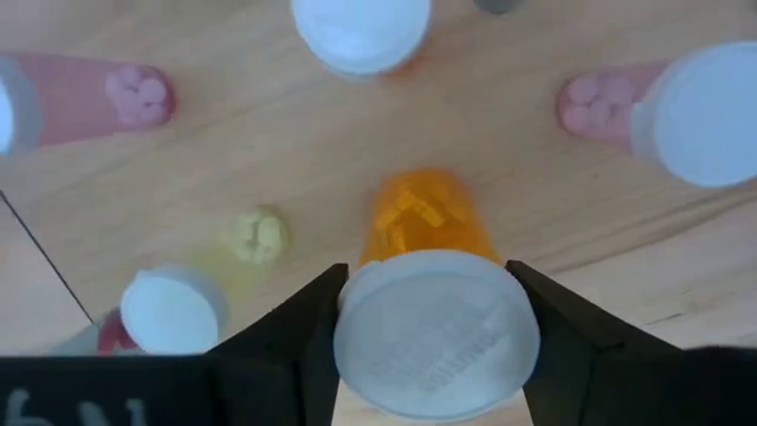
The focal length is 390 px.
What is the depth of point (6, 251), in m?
0.17
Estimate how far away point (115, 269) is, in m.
0.17
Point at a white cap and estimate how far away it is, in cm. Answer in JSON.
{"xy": [438, 341], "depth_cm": 8.0}
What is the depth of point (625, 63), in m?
0.12
